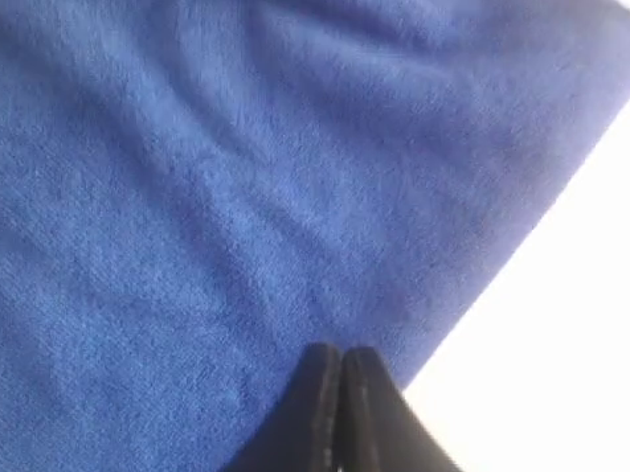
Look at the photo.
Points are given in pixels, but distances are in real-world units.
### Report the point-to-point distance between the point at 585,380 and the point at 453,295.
6.4 centimeters

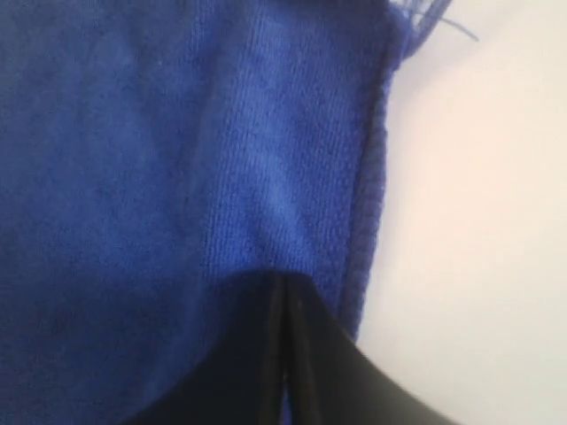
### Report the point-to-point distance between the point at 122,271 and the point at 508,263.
9.7 centimeters

